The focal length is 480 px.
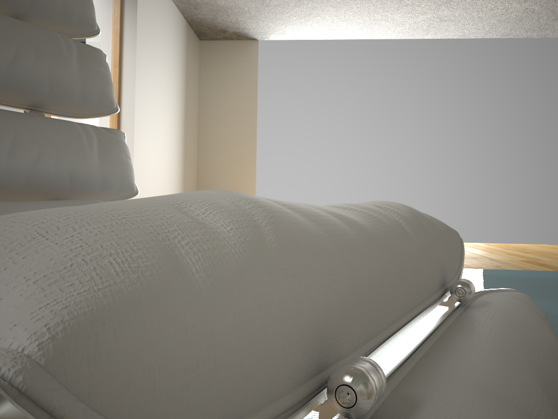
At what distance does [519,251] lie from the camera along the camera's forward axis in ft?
15.3

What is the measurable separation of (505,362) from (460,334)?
0.05 meters

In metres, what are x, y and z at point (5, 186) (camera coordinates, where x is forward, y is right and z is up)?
(0.63, -0.36, 0.01)

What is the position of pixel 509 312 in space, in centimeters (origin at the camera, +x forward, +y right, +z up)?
(43, 21, -10)

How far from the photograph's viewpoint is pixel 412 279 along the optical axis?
0.36m

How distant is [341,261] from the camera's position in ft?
0.83

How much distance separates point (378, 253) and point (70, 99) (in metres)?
0.65

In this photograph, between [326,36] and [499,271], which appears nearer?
[499,271]

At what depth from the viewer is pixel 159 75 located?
452 centimetres

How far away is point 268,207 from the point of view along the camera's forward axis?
0.23 meters

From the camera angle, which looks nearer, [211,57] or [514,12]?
[514,12]

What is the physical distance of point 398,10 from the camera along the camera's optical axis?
16.5 ft

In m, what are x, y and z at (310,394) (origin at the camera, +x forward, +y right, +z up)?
(0.20, 0.01, -0.08)

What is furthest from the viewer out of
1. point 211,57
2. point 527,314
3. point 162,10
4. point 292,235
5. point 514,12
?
point 211,57

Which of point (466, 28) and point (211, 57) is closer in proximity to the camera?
point (466, 28)

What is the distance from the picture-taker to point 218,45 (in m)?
6.03

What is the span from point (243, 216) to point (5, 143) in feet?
1.77

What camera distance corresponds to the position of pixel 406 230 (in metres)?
0.40

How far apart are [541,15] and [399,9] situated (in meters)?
1.53

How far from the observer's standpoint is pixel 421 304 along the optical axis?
1.22ft

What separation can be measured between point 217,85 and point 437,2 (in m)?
2.69

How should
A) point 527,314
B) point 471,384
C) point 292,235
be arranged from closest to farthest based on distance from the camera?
point 292,235 < point 471,384 < point 527,314

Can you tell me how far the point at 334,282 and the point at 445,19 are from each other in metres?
5.67
